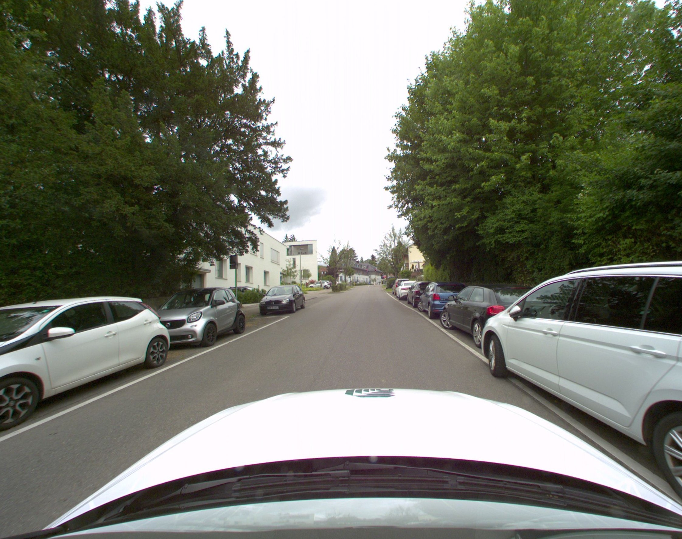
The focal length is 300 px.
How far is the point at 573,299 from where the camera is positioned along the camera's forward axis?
2895mm

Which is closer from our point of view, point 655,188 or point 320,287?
point 655,188

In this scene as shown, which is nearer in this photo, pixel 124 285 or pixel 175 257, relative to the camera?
pixel 124 285

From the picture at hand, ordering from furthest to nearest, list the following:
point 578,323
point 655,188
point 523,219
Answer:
point 523,219
point 655,188
point 578,323

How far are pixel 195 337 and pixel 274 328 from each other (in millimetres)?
2939

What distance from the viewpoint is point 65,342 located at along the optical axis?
4.41 metres

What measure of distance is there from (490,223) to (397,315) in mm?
5177

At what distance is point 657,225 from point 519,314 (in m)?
5.19

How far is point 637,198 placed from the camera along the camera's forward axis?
5292 millimetres

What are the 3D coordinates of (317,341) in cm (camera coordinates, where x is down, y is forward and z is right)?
(179, 751, -56)

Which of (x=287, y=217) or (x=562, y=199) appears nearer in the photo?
(x=562, y=199)

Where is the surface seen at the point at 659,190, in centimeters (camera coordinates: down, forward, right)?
(-141, 489, 576)

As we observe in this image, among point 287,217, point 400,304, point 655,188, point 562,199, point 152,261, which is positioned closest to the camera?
point 655,188

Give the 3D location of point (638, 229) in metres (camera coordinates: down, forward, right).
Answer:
(-0.91, 6.14, 6.73)

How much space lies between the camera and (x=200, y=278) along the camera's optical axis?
20765mm

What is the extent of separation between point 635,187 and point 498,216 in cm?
528

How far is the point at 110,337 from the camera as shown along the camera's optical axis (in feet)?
16.7

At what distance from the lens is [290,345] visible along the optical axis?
713 centimetres

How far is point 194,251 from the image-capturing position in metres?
15.3

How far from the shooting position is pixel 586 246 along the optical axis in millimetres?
7470

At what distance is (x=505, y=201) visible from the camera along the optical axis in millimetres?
10402

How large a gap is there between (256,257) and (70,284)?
27541 mm

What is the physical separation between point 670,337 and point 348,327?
797cm
